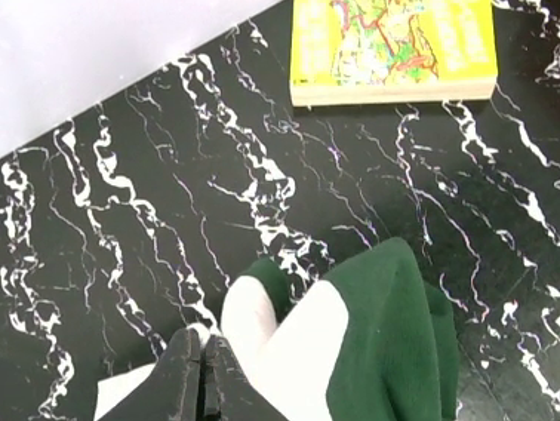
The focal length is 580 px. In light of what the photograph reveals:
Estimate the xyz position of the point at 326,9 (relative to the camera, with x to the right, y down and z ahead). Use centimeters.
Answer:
(4.7, -21.0, 64.2)

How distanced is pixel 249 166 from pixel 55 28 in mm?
232

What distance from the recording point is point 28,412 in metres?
0.535

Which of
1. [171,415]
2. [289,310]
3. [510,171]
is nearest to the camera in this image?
[171,415]

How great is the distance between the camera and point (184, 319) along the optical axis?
0.558m

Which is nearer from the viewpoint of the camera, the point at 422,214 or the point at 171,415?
the point at 171,415

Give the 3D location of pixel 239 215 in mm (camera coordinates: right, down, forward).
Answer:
(-43, 6, 594)

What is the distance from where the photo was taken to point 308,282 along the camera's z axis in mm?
562

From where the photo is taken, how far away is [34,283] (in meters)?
0.585

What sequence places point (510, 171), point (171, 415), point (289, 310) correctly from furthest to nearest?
point (510, 171)
point (289, 310)
point (171, 415)

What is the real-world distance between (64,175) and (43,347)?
192mm

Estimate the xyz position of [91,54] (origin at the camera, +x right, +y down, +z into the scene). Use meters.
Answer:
(-0.197, -0.162, 0.599)

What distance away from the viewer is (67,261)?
591mm

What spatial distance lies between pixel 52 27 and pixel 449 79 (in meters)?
0.384

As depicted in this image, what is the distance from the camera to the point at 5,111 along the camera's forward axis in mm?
597

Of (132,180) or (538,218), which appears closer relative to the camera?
(538,218)

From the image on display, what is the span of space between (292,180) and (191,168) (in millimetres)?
108

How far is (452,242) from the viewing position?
0.565 meters

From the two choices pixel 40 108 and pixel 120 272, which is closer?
pixel 120 272

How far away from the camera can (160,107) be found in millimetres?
649

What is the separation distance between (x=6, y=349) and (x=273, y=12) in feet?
1.548

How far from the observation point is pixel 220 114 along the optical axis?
63.8cm

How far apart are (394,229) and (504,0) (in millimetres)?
279
